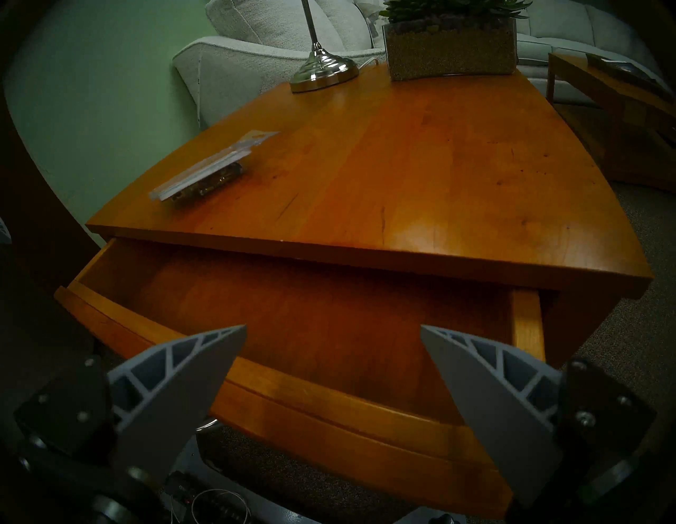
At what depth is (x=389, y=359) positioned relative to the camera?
0.196 meters

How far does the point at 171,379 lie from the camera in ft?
0.201

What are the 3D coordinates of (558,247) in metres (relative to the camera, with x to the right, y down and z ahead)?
(0.110, -0.006, 0.111)

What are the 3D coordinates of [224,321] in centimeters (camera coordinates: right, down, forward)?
(-11.4, 6.5, 26.2)

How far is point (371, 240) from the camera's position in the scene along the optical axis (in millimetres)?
146

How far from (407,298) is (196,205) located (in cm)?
21.7

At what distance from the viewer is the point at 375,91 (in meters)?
0.371

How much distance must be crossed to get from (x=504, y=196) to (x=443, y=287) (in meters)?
0.105

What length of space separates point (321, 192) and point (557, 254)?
0.154 m

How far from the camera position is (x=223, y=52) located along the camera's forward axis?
2.181 feet

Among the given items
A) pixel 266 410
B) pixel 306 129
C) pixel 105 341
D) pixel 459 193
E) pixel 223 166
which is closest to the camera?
pixel 266 410

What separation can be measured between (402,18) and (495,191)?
37.9 cm

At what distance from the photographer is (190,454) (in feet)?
1.760

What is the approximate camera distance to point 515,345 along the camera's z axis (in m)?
0.111

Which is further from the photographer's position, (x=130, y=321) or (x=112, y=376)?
(x=130, y=321)

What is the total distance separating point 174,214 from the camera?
237mm

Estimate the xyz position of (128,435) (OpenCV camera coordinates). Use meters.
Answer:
(-0.047, 0.040, 0.047)

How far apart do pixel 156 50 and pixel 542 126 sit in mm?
1042

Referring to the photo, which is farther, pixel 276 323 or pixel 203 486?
pixel 203 486

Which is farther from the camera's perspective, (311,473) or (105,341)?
(311,473)

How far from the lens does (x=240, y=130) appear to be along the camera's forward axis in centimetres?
39.1

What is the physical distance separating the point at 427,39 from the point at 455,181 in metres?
0.331

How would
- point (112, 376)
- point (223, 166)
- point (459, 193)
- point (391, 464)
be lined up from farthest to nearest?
1. point (223, 166)
2. point (459, 193)
3. point (391, 464)
4. point (112, 376)
